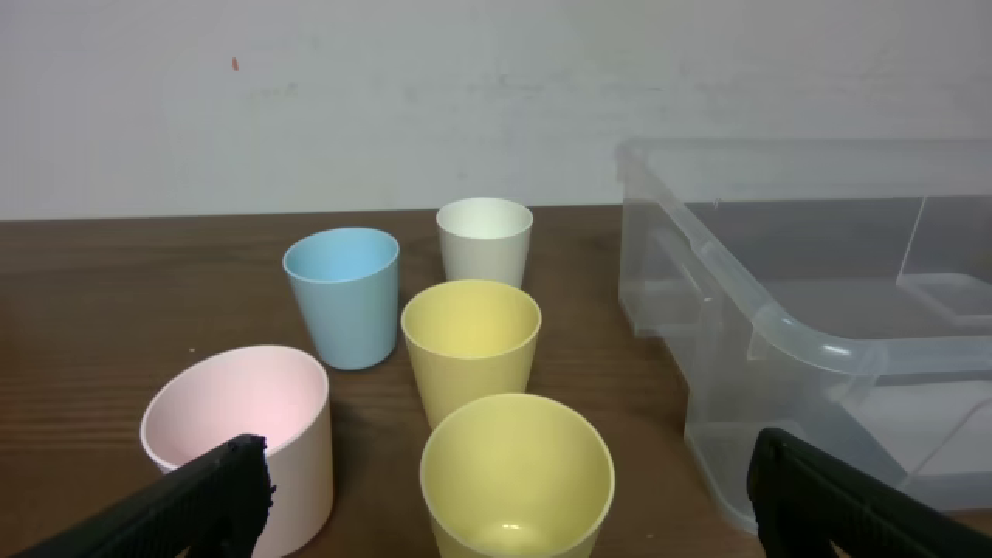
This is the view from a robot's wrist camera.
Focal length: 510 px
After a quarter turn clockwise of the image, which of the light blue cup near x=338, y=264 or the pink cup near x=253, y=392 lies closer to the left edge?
the pink cup

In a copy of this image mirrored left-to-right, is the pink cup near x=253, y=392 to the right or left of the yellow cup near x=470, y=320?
right

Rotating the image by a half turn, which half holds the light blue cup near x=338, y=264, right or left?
right

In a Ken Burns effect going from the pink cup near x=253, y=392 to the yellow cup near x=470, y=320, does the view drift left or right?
right

